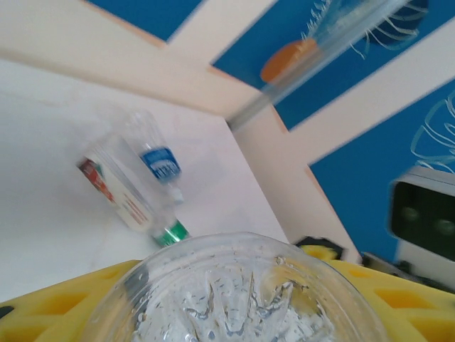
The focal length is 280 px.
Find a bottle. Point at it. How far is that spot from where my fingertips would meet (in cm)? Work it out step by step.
Where the fingertips would meet: at (232, 274), depth ≈ 9.4 cm
Bottle: at (141, 132), depth ≈ 43.8 cm
Ahead = object depth − fingertip depth = 43.8 − 9.4 = 34.4 cm
Right of the fingertips ≈ -13.8 cm
Down from the fingertips ≈ -9.5 cm
Straight-line distance = √(ahead² + right² + down²) = √(34.4² + (-13.8)² + (-9.5)²) = 38.3 cm
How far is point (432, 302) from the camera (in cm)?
6.4
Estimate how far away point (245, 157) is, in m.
0.878
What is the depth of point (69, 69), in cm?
44.7
